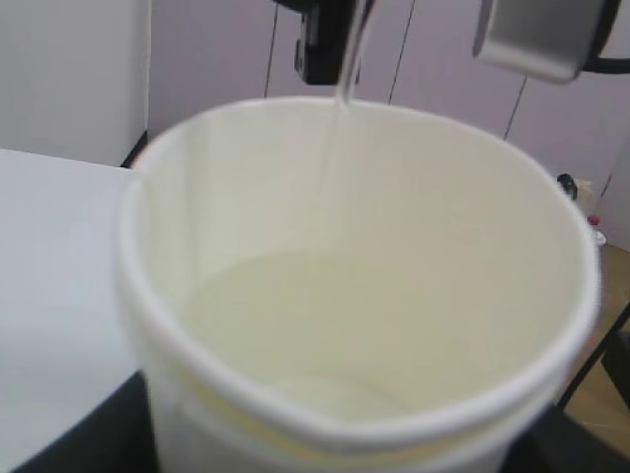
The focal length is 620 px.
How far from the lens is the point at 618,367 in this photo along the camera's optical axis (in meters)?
0.348

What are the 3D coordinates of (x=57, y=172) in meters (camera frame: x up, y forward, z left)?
(0.048, 0.468, 0.194)

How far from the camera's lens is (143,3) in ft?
5.742

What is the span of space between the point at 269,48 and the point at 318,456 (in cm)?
197.6

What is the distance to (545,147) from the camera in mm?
2193

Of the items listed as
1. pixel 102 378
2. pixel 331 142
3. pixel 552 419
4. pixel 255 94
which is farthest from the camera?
pixel 255 94

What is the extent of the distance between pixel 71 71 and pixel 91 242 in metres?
1.016

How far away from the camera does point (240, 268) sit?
12.0 cm

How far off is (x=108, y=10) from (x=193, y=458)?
156.0 centimetres

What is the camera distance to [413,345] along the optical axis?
129 mm

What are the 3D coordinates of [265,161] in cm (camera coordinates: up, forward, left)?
(1.3, 11.0, 0.9)

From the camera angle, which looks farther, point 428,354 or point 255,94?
point 255,94

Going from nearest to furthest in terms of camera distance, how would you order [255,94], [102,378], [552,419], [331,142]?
[552,419]
[331,142]
[102,378]
[255,94]

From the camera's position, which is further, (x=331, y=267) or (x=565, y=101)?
(x=565, y=101)

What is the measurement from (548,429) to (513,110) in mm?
2154

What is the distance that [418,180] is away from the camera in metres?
0.113

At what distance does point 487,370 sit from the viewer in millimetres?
107

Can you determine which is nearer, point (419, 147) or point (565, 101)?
point (419, 147)

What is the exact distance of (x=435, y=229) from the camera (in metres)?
0.115

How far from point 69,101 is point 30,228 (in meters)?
1.003

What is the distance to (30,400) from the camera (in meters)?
0.275

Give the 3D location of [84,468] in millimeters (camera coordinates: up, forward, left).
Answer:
(-29, 79, 29)

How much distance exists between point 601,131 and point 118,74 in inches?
62.75
